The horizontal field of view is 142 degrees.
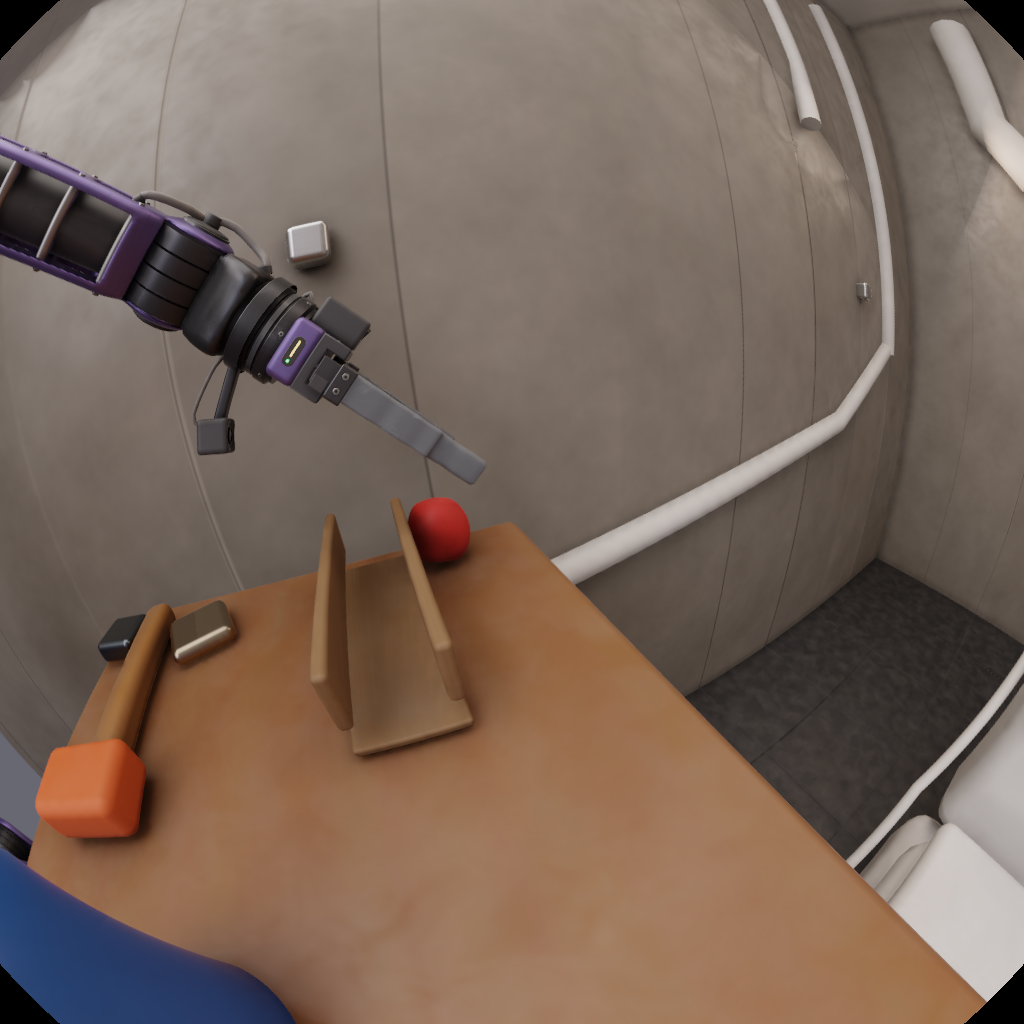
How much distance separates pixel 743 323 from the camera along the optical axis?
0.63 meters

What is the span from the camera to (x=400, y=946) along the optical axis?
8.0 centimetres

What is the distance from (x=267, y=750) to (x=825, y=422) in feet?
3.85

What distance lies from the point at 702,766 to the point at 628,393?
545mm

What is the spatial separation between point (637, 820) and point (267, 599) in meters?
0.30

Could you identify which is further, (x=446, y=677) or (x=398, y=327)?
(x=398, y=327)

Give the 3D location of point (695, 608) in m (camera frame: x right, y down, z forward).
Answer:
(0.414, 0.218, 0.849)

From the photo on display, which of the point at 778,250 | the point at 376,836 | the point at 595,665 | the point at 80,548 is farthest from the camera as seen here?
the point at 778,250

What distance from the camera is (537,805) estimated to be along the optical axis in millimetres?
136

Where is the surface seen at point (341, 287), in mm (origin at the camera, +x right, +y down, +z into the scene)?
(-199, -262, 404)

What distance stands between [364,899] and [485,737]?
94 millimetres

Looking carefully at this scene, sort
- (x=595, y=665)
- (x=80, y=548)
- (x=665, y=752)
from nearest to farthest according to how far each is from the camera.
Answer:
(x=665, y=752) < (x=595, y=665) < (x=80, y=548)

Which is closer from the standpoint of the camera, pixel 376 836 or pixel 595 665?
pixel 376 836

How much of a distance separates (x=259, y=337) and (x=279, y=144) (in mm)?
377

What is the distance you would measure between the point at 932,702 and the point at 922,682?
0.289 feet

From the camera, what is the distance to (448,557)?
31.1 centimetres

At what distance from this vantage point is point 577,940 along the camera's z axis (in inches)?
3.20

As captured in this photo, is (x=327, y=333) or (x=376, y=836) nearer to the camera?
(x=376, y=836)

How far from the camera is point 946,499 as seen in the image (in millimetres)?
972

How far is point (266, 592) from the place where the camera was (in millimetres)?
302

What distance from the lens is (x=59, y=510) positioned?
0.33m

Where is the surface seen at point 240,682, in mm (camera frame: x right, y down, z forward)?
(-171, 108, 205)

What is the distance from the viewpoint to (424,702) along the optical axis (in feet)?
0.60
